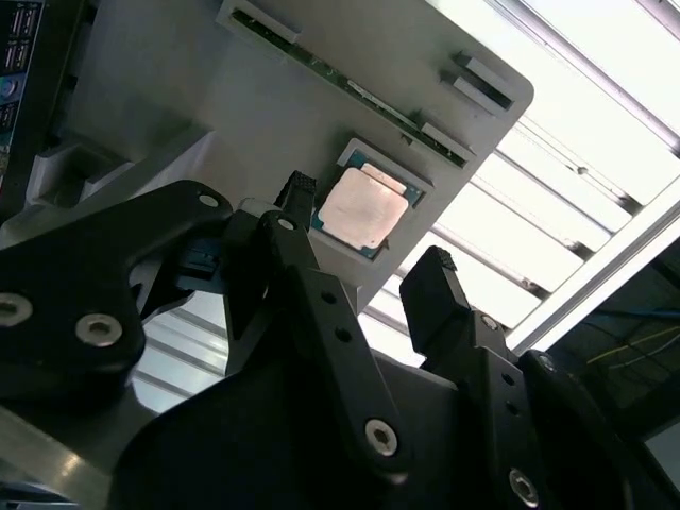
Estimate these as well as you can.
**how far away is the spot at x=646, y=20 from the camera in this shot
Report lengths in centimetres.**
The spot at x=646, y=20 sits about 21.5 centimetres away.

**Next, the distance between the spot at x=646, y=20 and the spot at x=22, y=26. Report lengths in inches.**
Roughly 12.1 inches.

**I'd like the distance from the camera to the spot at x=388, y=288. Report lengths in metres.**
Its depth is about 0.299 metres.

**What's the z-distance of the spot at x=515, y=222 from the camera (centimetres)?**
It's about 27.2 centimetres away.

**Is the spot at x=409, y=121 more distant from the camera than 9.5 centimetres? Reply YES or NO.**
YES

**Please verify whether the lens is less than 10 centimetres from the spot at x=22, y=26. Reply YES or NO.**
NO

